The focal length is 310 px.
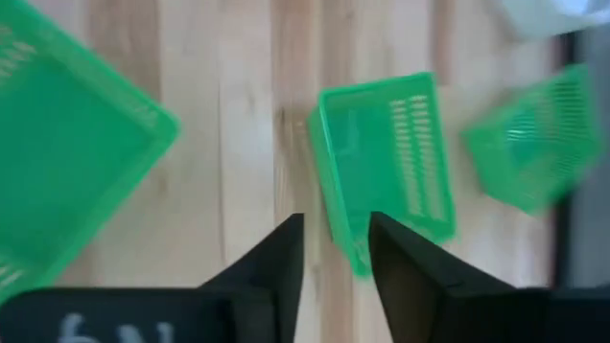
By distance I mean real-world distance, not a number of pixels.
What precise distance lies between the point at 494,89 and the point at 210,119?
0.34 metres

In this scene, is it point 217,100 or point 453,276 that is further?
point 217,100

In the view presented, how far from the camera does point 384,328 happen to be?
0.34 meters

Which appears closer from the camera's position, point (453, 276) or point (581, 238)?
point (453, 276)

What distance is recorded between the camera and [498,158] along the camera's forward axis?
0.33 m

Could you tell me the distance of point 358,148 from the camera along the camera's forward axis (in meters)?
0.31

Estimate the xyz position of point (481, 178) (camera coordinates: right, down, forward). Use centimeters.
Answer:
(21.6, 0.9, 36.9)

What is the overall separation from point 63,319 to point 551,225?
564 millimetres

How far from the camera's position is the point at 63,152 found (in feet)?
0.72

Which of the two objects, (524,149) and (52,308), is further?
(524,149)

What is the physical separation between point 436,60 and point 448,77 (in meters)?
0.02

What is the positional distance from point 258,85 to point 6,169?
191mm

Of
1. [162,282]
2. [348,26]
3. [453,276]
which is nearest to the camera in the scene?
[453,276]

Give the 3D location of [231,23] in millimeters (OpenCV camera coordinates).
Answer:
(-62, -126, 260)

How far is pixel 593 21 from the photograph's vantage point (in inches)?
13.09

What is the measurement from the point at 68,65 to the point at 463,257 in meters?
0.44

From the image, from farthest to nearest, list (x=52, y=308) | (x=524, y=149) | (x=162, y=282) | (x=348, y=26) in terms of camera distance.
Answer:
(x=524, y=149), (x=348, y=26), (x=162, y=282), (x=52, y=308)

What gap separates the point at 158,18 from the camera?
0.24 m

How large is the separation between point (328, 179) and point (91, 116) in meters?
0.19

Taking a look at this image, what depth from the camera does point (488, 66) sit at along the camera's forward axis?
1.227 feet

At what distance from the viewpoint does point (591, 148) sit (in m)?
0.38

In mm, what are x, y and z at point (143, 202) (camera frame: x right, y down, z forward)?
(-129, 25, 243)

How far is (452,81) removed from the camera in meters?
0.35
